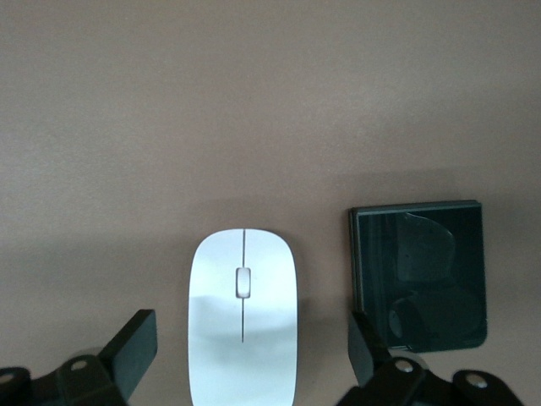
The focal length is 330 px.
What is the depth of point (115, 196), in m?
0.19
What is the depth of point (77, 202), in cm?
18.5
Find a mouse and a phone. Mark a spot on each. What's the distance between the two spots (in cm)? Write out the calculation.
Mouse: pixel (243, 326), depth ≈ 16.6 cm
Phone: pixel (420, 275), depth ≈ 18.0 cm
Gap in the image plane ≈ 9.9 cm
Depth gap = 18.0 - 16.6 = 1.4 cm
Total distance = √(gap in the image plane² + depth gap²) = √(9.9² + 1.4²) = 10.0 cm
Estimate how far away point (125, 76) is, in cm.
18.5
